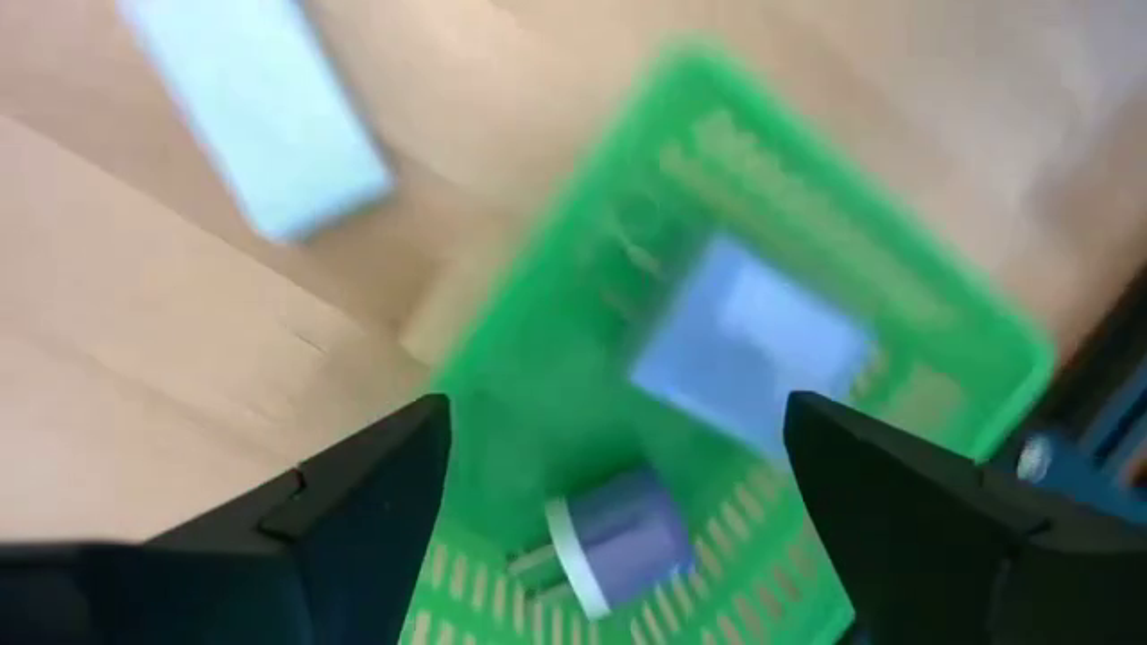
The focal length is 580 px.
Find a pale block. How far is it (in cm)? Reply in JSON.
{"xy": [260, 108], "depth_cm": 13.7}
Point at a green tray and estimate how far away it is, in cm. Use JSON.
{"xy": [540, 395], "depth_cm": 17.4}
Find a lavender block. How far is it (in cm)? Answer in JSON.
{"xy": [753, 341], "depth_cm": 14.7}
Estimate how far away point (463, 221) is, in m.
0.16
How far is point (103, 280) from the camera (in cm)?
15.5
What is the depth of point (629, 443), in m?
0.18
